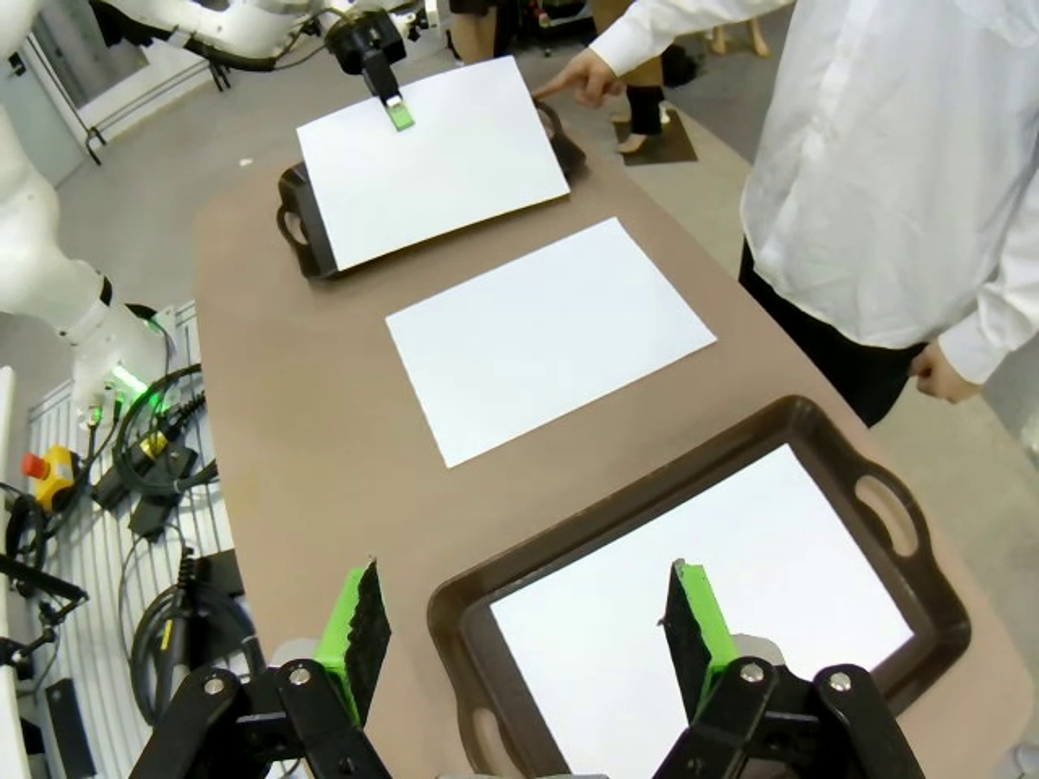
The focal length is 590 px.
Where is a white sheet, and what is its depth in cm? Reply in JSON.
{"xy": [539, 336], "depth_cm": 60.1}
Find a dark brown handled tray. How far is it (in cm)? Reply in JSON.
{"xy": [474, 653], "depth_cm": 44.7}
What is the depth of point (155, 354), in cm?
81.9
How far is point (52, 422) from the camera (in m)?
0.849
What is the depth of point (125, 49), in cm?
287.2
